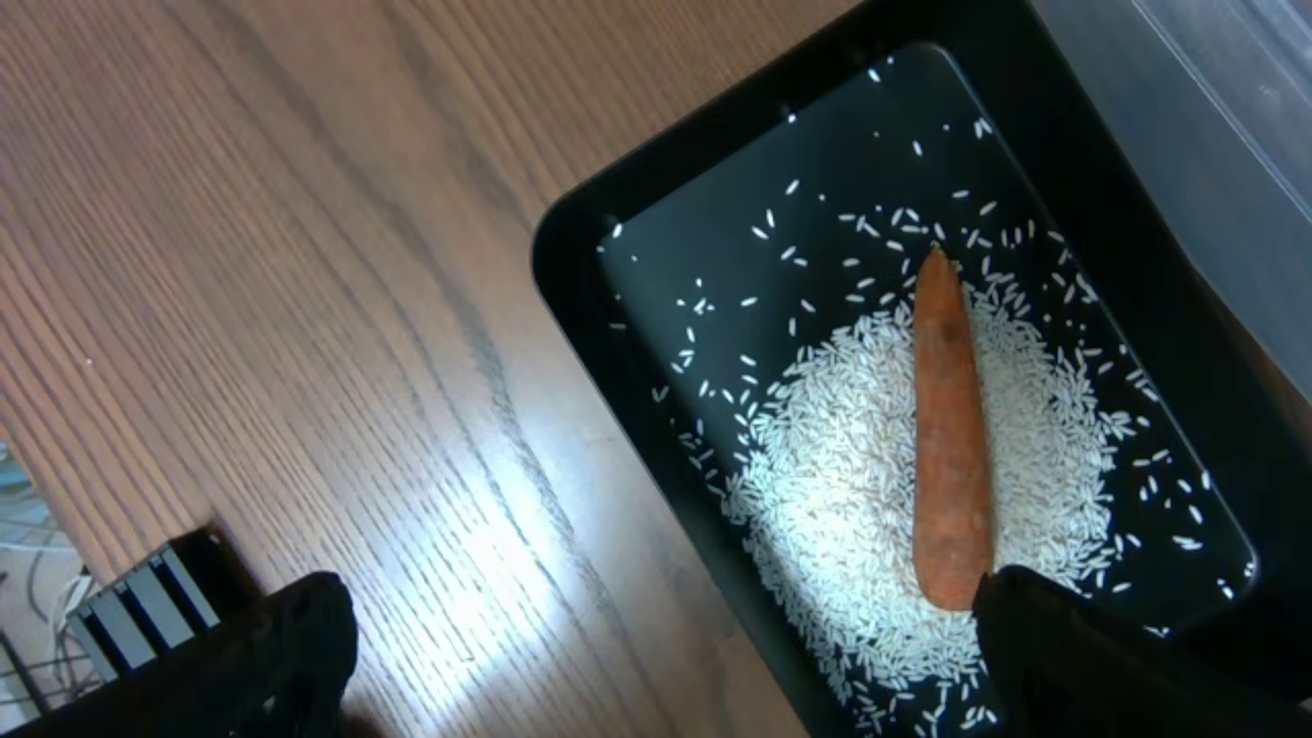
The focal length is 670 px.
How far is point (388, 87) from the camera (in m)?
0.27
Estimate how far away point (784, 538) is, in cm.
26.2
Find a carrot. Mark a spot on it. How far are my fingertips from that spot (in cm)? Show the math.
Where the fingertips would meet: pixel (654, 606), depth ≈ 9.5 cm
Carrot: pixel (954, 480), depth ≈ 23.2 cm
Forward = object depth - fingertip depth = 23.2 - 9.5 = 13.7 cm
Right of the fingertips ≈ 10.4 cm
Down from the fingertips ≈ 0.5 cm
Distance = sqrt(forward^2 + right^2 + down^2) = sqrt(13.7^2 + 10.4^2 + 0.5^2) = 17.2 cm
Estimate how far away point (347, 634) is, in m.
0.10
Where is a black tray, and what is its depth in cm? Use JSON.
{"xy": [1050, 171], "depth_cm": 24.0}
